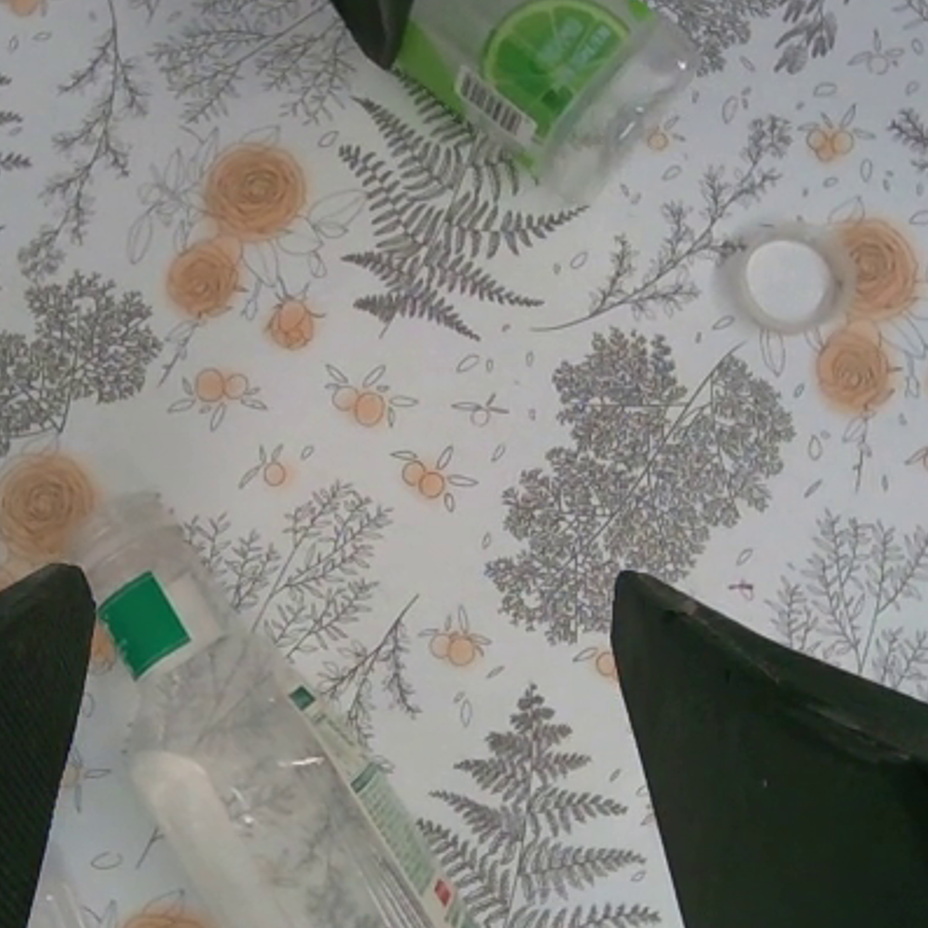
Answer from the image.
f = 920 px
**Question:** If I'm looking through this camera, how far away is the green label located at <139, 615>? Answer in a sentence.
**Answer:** Seen from the camera, the green label located at <139, 615> lies at a depth of 12in.

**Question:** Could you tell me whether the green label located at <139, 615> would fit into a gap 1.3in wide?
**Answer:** yep

